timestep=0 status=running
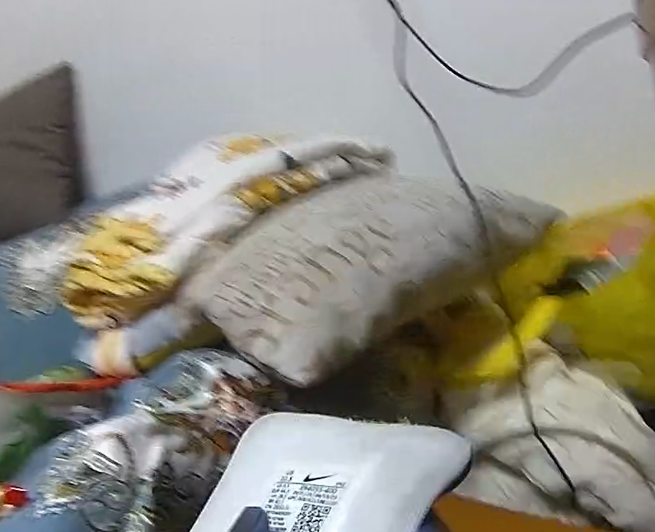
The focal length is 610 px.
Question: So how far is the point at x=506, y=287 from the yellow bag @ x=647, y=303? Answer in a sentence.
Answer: In the real scene, the point at x=506, y=287 and the yellow bag @ x=647, y=303 are separated by 20.0 cm, point to point.

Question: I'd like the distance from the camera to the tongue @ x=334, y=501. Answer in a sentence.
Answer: The estimated depth of the tongue @ x=334, y=501 from the camera is 13.2 cm.

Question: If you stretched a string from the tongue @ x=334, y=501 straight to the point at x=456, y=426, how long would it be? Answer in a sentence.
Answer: A string stretched from the tongue @ x=334, y=501 to the point at x=456, y=426 would measure 55.1 cm.

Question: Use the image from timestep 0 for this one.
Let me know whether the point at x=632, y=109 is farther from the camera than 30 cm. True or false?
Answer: True

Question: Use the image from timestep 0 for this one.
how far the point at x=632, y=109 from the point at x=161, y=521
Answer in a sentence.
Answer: The point at x=161, y=521 lies at a distance from the point at x=632, y=109 of about 78.4 cm.

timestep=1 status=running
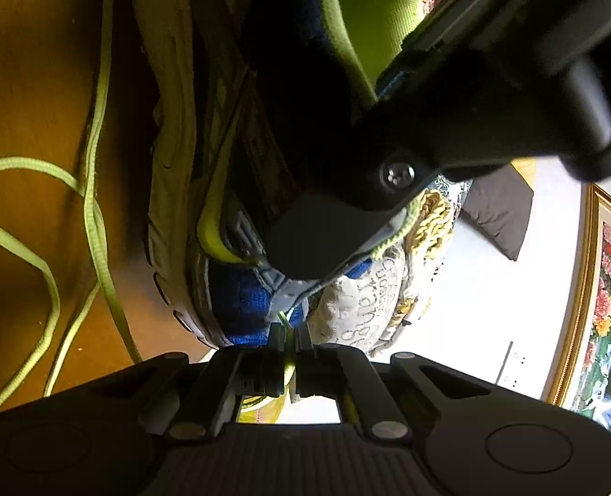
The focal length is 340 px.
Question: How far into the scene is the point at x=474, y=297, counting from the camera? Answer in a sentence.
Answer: The z-distance from the camera to the point at x=474, y=297 is 247.5 cm.

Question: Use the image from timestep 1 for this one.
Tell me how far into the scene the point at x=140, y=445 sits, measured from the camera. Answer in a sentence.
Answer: The point at x=140, y=445 lies at roughly 4.6 cm from the camera.

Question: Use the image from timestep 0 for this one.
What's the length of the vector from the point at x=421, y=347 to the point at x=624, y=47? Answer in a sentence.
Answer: The actual distance between the point at x=421, y=347 and the point at x=624, y=47 is close to 52.6 cm.

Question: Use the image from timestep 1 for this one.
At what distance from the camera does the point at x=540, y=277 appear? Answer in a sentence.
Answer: The range from the camera to the point at x=540, y=277 is 275.3 cm.

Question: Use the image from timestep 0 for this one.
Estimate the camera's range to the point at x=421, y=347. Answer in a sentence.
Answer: The picture puts the point at x=421, y=347 at a depth of 65.7 cm.

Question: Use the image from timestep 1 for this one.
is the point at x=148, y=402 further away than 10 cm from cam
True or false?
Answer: False

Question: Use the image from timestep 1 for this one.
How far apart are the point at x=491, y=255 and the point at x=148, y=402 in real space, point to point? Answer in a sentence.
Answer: The real-world distance between the point at x=491, y=255 and the point at x=148, y=402 is approximately 290.9 cm.

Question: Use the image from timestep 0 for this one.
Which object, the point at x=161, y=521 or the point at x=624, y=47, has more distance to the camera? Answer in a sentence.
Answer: Of the two, the point at x=161, y=521 and the point at x=624, y=47, the farther is the point at x=624, y=47.

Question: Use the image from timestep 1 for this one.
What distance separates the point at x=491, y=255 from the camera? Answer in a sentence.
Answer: Relative to the camera, the point at x=491, y=255 sits at a depth of 252.2 cm.

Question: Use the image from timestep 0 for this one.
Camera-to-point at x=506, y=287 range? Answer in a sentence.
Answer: The point at x=506, y=287 lies at roughly 74.6 cm from the camera.

